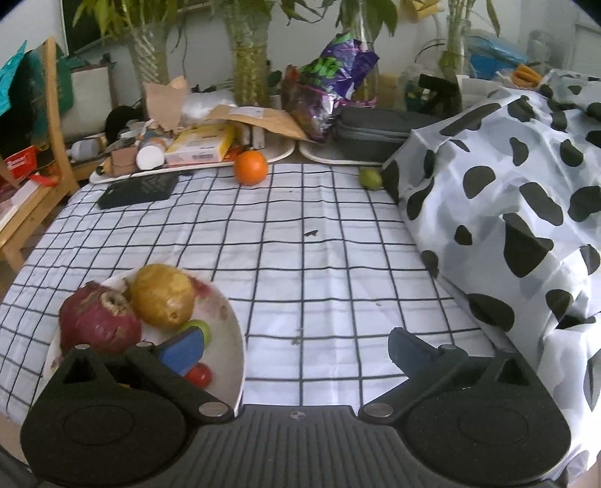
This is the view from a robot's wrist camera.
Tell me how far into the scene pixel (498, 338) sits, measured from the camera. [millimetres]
208

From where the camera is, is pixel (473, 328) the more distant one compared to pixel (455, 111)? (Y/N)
N.

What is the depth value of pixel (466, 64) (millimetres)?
425

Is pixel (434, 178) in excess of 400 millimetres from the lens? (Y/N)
N.

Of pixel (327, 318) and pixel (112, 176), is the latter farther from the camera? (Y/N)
Y.

